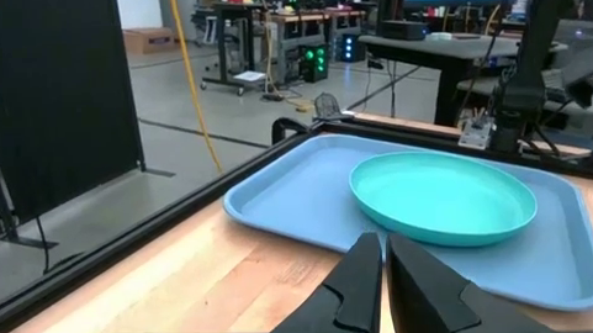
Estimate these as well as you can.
[request] From the wrist cam's point of view, where is the tray at x=541, y=269 relative to the gripper's aim, horizontally and vertically? Report lengths in centimeters. Return JSON. Positive means right and down.
[reply] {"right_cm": 21.0, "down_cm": 19.2}
[request] Looking down the gripper's axis, how far ahead of the tips is the tray at x=541, y=269? Report lengths in centimeters. Return JSON.
[reply] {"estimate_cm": 28.1}
